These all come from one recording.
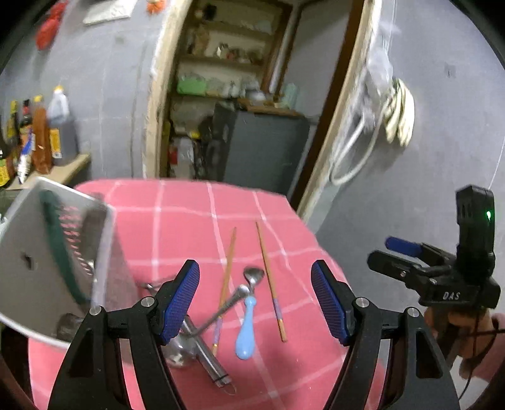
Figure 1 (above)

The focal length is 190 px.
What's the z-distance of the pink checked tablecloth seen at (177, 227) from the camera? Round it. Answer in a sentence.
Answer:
The pink checked tablecloth seen at (177, 227) is at a depth of 30 centimeters.
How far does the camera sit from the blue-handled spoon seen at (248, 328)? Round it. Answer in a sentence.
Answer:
The depth of the blue-handled spoon seen at (248, 328) is 21 centimeters.
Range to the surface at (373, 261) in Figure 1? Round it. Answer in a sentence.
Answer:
Looking through the camera, the surface at (373, 261) in Figure 1 is about 15 centimeters away.
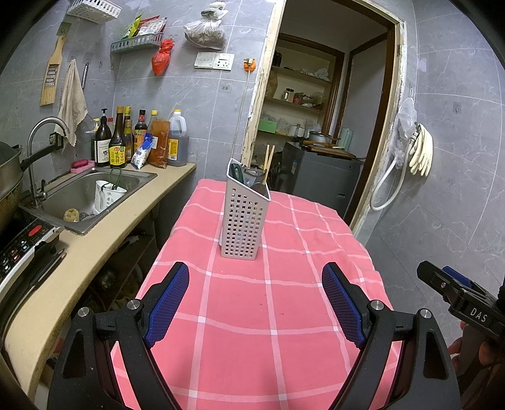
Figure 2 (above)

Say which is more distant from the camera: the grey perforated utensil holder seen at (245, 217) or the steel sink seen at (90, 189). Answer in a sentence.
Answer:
Out of the grey perforated utensil holder seen at (245, 217) and the steel sink seen at (90, 189), the one further from the camera is the steel sink.
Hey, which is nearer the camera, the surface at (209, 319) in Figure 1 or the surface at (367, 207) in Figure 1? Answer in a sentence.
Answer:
Depth-wise, of the surface at (209, 319) in Figure 1 and the surface at (367, 207) in Figure 1, the nearer is the surface at (209, 319) in Figure 1.
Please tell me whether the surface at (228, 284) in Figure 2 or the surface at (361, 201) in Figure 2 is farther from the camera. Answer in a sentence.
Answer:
Between the surface at (228, 284) in Figure 2 and the surface at (361, 201) in Figure 2, the greater distance from the camera belongs to the surface at (361, 201) in Figure 2.
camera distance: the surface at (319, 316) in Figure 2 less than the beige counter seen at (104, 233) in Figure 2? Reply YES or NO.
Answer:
YES
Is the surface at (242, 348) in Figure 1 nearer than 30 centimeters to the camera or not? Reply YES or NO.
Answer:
YES
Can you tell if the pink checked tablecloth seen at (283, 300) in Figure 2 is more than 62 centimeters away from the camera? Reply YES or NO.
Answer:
NO
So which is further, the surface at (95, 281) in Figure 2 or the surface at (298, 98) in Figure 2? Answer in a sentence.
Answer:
Of the surface at (95, 281) in Figure 2 and the surface at (298, 98) in Figure 2, the more distant from the viewpoint is the surface at (298, 98) in Figure 2.
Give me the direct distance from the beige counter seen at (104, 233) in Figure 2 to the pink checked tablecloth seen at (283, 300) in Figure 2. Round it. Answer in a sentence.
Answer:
The beige counter seen at (104, 233) in Figure 2 and the pink checked tablecloth seen at (283, 300) in Figure 2 are 39 centimeters apart.
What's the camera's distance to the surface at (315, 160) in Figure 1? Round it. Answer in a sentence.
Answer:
The camera is separated from the surface at (315, 160) in Figure 1 by 85 centimeters.
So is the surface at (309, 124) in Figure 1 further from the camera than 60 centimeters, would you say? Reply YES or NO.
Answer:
YES
